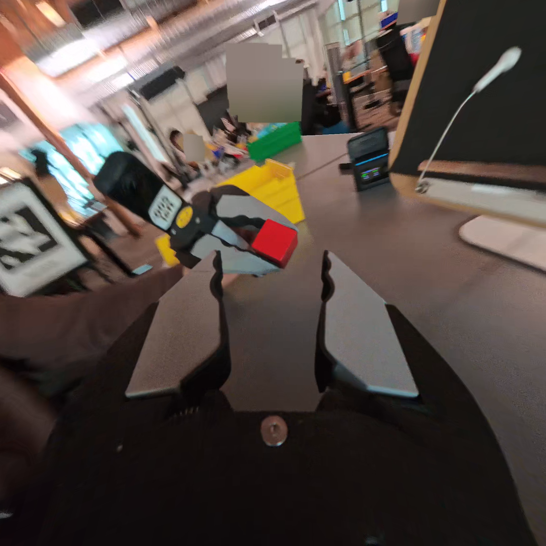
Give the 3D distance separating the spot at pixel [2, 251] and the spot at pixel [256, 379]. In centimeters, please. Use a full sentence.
The segment joining the spot at pixel [2, 251] and the spot at pixel [256, 379] has a length of 85.0 cm.
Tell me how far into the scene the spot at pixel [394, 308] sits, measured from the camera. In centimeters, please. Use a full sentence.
Looking through the camera, the spot at pixel [394, 308] is about 8.9 cm away.
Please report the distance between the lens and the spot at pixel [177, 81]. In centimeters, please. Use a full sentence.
The spot at pixel [177, 81] is at a depth of 139.8 cm.
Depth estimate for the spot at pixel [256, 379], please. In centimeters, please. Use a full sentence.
The range from the camera to the spot at pixel [256, 379] is 23.4 cm.
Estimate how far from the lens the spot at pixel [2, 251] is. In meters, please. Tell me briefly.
The depth of the spot at pixel [2, 251] is 0.635 m.
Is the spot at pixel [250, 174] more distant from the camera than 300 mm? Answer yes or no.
yes
